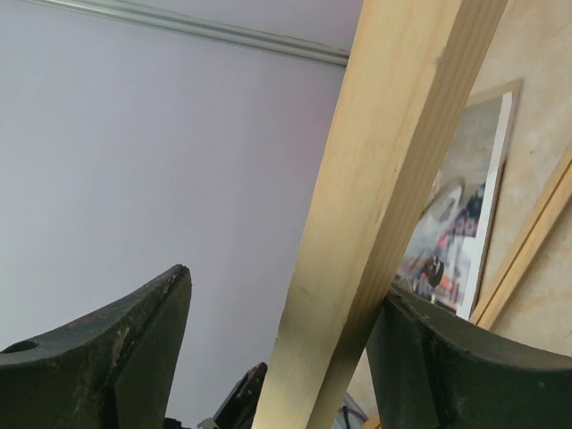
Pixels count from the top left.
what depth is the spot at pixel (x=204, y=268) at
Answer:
about 834 millimetres
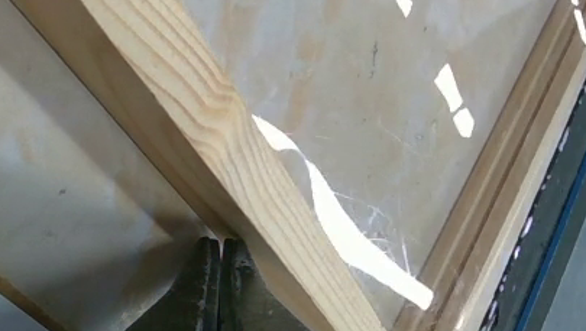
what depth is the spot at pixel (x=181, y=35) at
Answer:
about 103 millimetres
